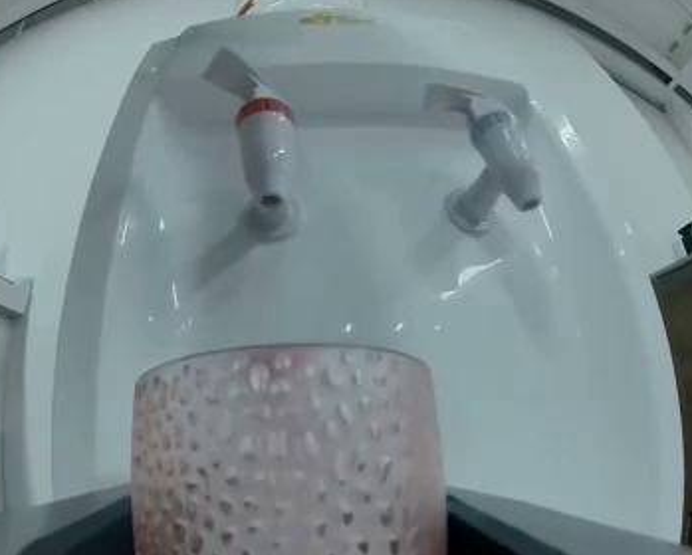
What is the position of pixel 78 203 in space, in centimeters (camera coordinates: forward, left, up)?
(49.7, 56.1, 18.9)

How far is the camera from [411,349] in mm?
138

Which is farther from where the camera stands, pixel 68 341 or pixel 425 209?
pixel 425 209

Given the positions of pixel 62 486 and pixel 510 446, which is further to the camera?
pixel 510 446

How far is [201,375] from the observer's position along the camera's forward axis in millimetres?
59

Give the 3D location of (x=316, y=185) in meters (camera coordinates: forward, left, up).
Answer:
(0.168, 0.016, 0.052)

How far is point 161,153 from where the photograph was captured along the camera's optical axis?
0.462 feet

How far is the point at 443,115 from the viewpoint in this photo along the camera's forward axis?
0.670 feet

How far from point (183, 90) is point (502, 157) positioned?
0.175 m

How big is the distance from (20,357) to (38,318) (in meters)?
0.086

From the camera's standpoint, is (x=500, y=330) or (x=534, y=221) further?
(x=534, y=221)

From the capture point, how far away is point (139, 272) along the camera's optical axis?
0.117 m

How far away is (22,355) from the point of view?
0.350 metres

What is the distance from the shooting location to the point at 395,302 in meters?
0.146

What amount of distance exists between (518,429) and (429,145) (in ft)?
0.558

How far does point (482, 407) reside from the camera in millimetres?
131

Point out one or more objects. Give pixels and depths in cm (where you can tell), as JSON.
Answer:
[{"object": "grey tap", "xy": [496, 169], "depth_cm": 13.5}, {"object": "red-collared tap", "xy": [268, 157], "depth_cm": 10.8}, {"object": "white water dispenser", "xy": [332, 306]}]

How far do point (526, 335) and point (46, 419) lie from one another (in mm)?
651
